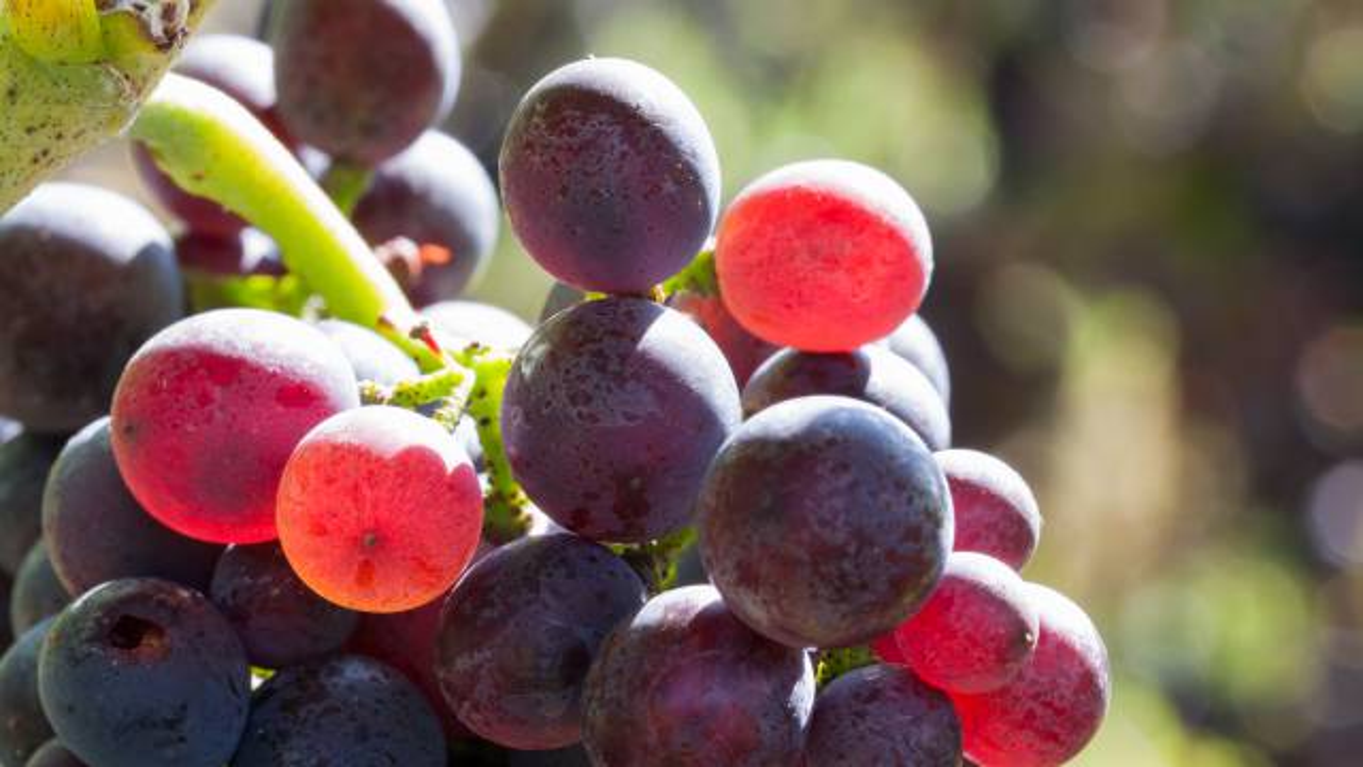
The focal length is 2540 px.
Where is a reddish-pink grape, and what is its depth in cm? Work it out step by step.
Location: (224, 418)
Edge pixels: (148, 510), (303, 324)
Apparent size = √((303 − 148)² + (510 − 324)²) = 242 px
Actual size ≈ 1.6 cm
Distance = focal length × actual size ÷ apparent size = 2540 × 1.6 ÷ 242 = 16.8 cm
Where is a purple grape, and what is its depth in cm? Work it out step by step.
Location: (825, 523)
Edge pixels: (701, 546), (948, 497)
Apparent size = √((948 − 701)² + (546 − 497)²) = 252 px
Actual size ≈ 1.5 cm
Distance = focal length × actual size ÷ apparent size = 2540 × 1.5 ÷ 252 = 15.1 cm
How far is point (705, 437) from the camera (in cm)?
16.2
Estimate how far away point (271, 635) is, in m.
0.167
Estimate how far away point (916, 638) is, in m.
0.159
